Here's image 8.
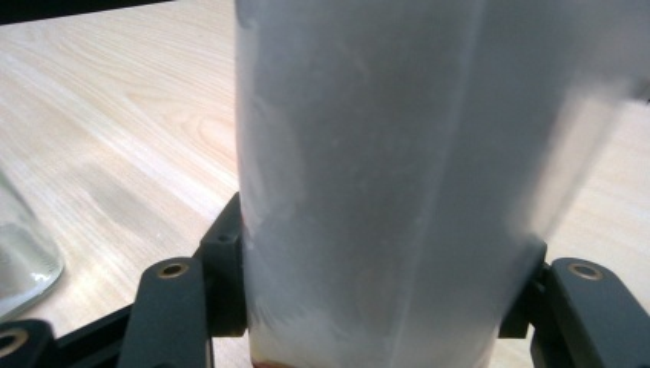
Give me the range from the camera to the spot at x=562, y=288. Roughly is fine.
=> 6 cm.
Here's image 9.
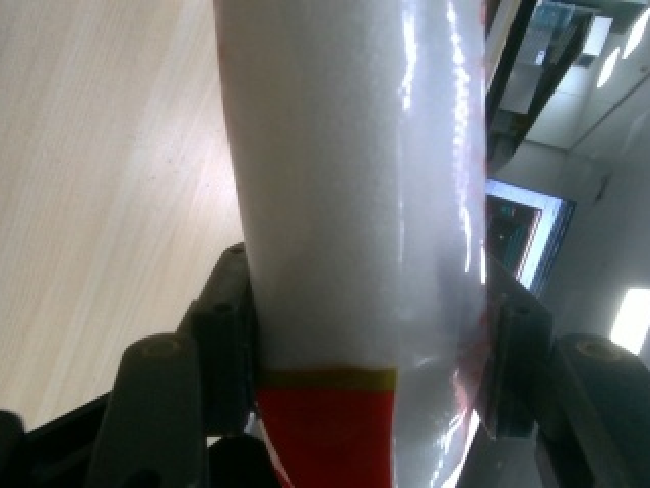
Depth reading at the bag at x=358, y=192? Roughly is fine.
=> 7 cm.
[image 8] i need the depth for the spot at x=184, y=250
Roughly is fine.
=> 17 cm.
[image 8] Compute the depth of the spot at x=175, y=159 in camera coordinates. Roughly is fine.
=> 23 cm.
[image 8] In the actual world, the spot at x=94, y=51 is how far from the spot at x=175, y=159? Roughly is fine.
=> 24 cm.
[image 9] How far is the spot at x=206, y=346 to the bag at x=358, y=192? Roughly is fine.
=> 4 cm.
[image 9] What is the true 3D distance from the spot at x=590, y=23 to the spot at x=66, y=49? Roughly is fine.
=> 456 cm.
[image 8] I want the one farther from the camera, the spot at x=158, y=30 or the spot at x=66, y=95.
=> The spot at x=158, y=30.
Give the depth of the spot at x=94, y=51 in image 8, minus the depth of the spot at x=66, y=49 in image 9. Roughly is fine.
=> 19 cm.
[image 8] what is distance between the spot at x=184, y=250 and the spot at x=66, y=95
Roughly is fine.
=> 21 cm.
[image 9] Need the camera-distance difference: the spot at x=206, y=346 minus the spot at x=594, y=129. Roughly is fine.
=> -412 cm.
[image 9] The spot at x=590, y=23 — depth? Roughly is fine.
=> 370 cm.
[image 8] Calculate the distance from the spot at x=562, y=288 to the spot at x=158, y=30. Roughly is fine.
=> 51 cm.
